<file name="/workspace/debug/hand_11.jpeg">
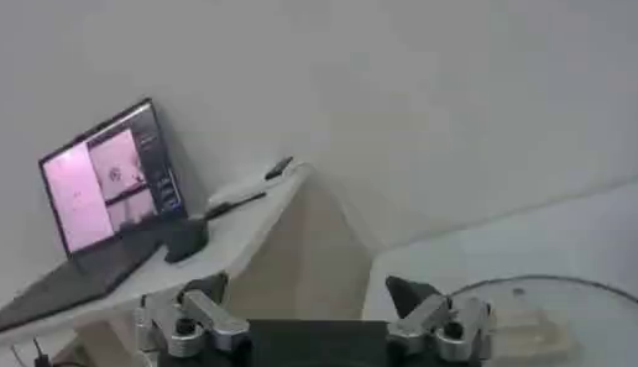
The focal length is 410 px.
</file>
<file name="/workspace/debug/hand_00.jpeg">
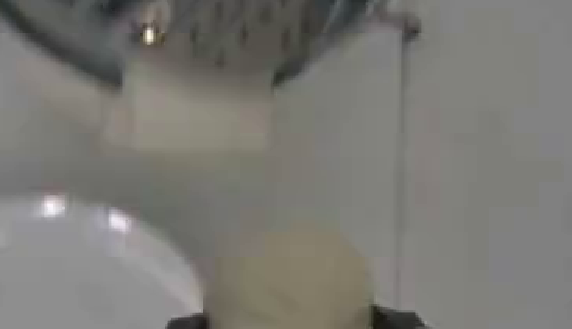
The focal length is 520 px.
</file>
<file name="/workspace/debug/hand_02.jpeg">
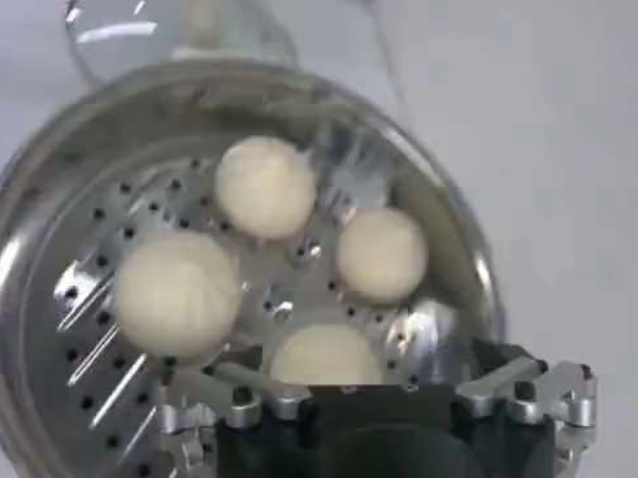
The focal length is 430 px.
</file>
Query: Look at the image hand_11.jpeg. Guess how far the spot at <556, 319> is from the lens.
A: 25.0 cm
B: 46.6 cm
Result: B
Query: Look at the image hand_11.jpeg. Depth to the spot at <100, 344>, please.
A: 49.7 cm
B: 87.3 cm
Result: B
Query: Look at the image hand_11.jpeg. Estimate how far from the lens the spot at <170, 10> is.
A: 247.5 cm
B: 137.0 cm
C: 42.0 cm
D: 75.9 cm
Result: D
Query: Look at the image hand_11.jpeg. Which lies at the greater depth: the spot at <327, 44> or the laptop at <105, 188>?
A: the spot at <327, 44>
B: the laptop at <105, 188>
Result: B
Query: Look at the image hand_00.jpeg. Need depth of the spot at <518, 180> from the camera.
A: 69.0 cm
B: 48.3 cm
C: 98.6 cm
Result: A
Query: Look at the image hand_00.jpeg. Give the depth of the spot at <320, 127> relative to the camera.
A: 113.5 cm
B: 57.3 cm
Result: B
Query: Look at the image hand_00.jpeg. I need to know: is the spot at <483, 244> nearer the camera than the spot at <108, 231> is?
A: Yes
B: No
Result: B
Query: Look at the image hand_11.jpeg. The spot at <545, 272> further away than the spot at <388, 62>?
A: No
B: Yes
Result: A
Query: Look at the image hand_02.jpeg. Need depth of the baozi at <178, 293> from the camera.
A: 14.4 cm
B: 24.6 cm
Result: B
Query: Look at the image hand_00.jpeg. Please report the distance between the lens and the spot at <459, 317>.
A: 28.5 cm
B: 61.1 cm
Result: B
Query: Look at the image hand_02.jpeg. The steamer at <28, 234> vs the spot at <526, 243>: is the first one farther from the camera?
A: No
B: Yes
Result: A
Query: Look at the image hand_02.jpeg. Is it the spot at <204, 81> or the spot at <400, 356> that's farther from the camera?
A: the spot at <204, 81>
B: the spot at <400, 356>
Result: B
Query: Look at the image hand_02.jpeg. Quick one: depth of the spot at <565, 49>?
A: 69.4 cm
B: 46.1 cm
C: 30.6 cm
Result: B
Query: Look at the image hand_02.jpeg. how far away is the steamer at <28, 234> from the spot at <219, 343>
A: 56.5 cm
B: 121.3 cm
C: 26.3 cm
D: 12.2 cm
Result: D
